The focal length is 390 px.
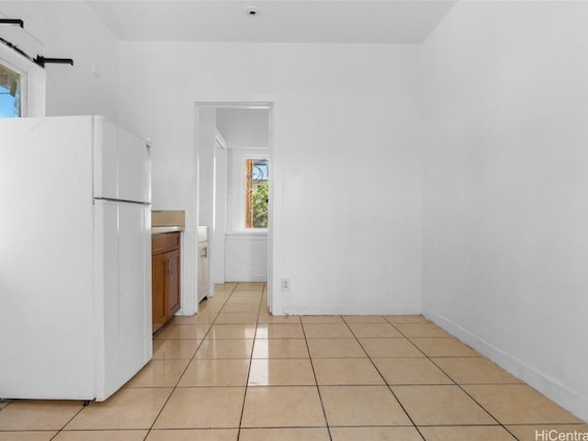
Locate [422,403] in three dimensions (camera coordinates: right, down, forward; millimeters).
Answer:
(642, 917, 1979)

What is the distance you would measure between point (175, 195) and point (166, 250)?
66 centimetres

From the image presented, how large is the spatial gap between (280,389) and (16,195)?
1.67m

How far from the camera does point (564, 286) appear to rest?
6.38 feet

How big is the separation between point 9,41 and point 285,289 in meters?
2.74

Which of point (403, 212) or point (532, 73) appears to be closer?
point (532, 73)

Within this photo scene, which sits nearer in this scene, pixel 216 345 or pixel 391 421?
pixel 391 421

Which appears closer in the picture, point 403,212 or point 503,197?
point 503,197

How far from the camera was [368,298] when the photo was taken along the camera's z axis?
3780 millimetres

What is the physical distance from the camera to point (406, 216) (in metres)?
3.81

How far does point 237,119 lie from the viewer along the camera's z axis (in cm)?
578

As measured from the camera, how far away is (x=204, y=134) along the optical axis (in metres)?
4.51

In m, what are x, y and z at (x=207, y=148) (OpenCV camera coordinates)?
(-1.01, -0.84, 4.56)

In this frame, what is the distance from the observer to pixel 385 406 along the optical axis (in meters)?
1.94

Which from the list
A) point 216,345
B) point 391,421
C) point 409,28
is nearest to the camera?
point 391,421

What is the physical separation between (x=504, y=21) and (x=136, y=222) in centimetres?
254

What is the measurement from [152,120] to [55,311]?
7.49ft

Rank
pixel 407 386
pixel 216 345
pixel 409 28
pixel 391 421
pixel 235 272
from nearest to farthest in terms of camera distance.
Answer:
pixel 391 421 < pixel 407 386 < pixel 216 345 < pixel 409 28 < pixel 235 272

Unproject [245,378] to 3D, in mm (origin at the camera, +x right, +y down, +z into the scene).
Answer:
(-281, 914, 2268)

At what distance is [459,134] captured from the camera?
302cm

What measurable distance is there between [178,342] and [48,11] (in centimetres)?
242

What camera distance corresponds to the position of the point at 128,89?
145 inches

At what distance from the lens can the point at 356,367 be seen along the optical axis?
2.46m
